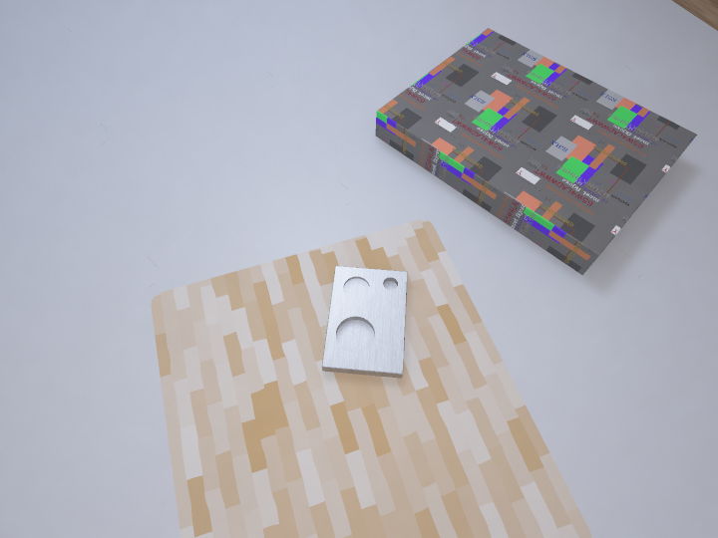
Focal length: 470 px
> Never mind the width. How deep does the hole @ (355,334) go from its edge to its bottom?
6 mm.
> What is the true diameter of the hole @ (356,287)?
21 mm.
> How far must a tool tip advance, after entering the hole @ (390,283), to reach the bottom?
6 mm.
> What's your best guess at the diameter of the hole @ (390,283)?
12 mm.
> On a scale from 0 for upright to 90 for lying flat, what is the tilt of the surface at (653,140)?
90 degrees.
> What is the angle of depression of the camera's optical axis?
60 degrees.
